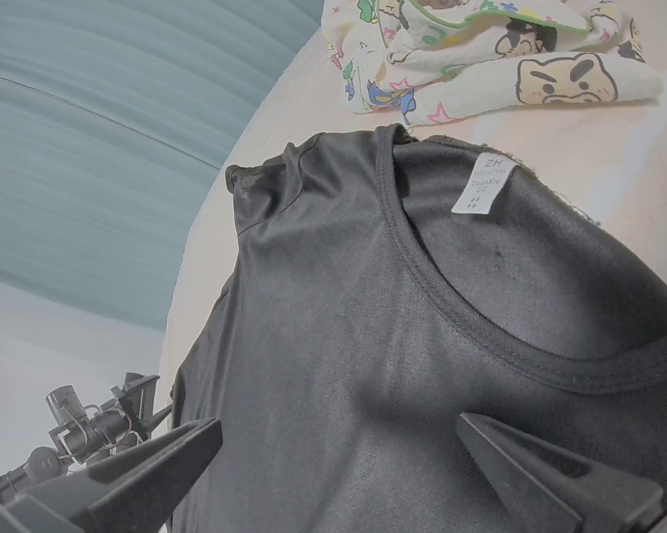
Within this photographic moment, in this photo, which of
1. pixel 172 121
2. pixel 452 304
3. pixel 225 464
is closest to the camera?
pixel 452 304

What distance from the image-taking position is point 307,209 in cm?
23.7

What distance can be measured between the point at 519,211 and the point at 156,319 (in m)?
2.736

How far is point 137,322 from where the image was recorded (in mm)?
2042

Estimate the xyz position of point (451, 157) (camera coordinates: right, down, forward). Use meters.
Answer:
(0.059, -0.056, 0.119)

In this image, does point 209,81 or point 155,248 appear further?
point 155,248

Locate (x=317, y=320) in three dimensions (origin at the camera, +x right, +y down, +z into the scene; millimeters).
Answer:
(-11, 37, 173)

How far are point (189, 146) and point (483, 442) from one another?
5.566ft

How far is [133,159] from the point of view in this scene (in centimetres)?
123.9

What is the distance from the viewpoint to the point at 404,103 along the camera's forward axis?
0.169 m

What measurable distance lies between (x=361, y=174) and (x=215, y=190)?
101.0cm

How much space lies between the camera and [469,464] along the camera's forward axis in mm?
70

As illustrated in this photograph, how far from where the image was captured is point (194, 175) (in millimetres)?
1439

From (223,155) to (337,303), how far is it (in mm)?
1566

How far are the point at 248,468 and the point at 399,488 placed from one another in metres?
0.154

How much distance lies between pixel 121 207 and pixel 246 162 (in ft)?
4.563

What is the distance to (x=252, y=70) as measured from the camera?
116.6 cm

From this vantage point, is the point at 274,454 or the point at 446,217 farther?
the point at 274,454

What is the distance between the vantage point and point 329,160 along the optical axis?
0.228m

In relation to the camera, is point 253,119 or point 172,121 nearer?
point 253,119

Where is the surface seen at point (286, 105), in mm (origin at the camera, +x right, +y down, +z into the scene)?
(-112, -391, 567)

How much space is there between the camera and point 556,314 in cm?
7.2

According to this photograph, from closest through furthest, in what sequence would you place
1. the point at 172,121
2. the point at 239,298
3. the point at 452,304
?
the point at 452,304 → the point at 239,298 → the point at 172,121
